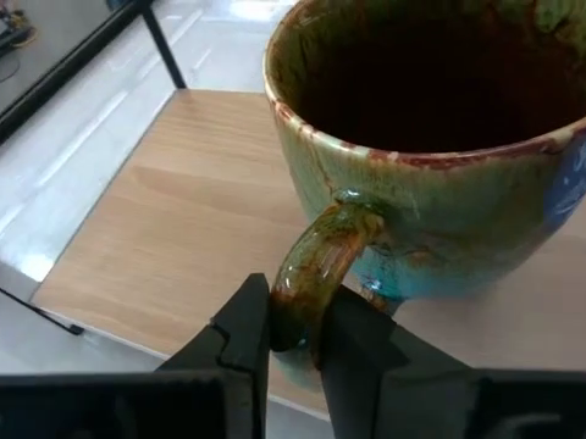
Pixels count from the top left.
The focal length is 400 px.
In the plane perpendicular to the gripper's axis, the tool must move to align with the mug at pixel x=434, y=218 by 2.9 cm right and 2.7 cm up.
